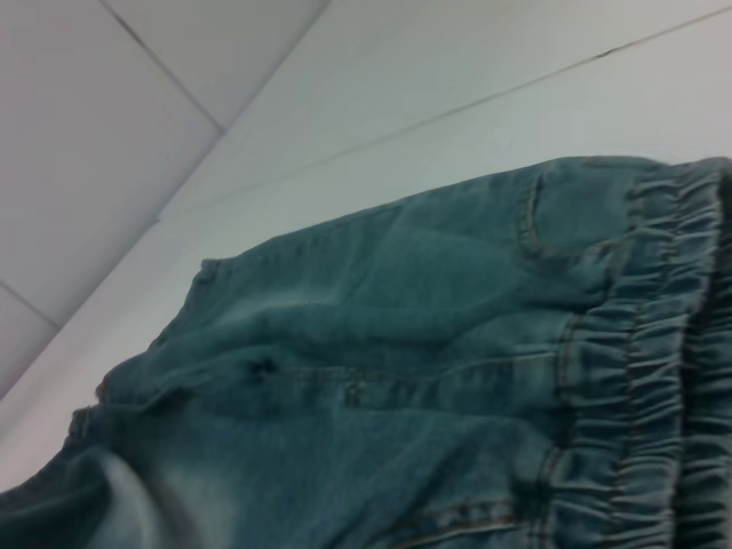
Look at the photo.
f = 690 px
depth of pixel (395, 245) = 42 centimetres
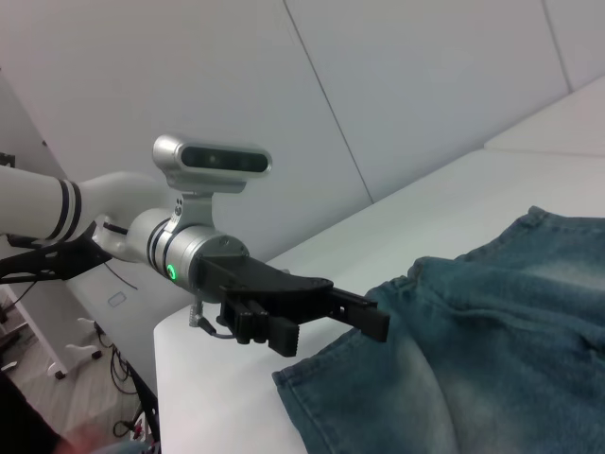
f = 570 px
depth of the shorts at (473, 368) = 44 centimetres
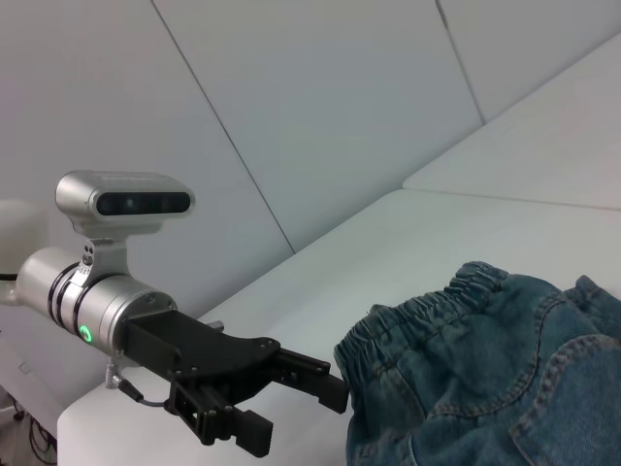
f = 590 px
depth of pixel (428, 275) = 64 centimetres
